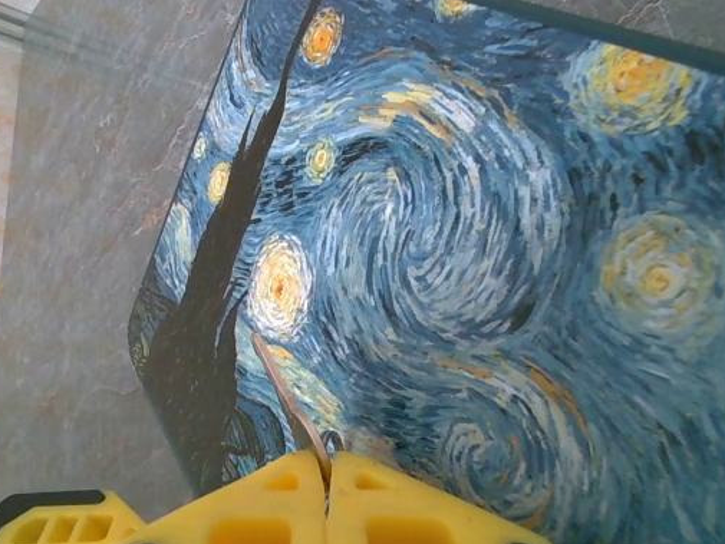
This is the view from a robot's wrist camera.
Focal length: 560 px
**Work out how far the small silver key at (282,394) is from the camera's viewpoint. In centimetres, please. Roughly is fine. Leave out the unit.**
12

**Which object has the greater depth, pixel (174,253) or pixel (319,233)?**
pixel (174,253)

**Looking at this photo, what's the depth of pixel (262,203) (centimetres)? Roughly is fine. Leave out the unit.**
13

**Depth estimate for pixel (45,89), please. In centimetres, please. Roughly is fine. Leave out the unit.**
55

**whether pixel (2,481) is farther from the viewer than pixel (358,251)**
yes

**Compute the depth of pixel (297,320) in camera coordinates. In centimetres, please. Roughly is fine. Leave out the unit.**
12

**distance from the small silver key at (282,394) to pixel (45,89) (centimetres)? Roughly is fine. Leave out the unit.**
57

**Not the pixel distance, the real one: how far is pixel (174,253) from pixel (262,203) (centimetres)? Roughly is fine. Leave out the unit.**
4

